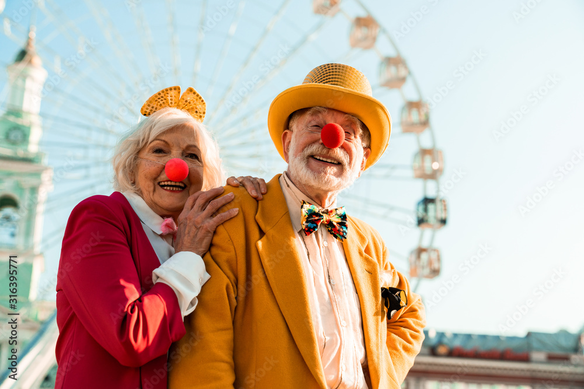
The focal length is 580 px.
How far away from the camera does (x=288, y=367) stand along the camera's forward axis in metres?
2.55

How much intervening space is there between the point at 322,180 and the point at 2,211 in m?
29.1

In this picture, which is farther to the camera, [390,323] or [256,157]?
[256,157]

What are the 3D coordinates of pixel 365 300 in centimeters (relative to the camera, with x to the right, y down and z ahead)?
(37, 53, 292)

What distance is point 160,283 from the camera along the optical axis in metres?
2.58

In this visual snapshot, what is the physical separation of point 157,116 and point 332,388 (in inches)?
71.2

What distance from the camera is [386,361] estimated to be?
117 inches

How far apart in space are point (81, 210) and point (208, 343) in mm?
887

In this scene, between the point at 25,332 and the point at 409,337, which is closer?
the point at 409,337

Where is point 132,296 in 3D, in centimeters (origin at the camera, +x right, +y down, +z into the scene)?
(-67, 43, 244)

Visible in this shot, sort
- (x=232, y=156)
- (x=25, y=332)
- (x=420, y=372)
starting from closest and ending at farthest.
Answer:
(x=232, y=156) → (x=420, y=372) → (x=25, y=332)

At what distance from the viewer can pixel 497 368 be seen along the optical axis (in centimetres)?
1898

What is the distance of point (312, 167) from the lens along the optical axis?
119 inches

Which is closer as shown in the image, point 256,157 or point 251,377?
point 251,377

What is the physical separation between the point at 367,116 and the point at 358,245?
0.71 m

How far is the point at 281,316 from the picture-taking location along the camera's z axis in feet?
8.70

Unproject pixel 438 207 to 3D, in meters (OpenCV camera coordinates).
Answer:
(2.89, 0.26, 11.41)

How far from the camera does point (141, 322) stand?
236cm

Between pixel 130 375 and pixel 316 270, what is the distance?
1.00m

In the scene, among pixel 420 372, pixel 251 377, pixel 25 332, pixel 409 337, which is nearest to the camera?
pixel 251 377

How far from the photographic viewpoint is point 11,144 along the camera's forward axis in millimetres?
27391

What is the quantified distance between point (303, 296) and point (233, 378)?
0.48 meters

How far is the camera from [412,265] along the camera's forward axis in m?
11.6
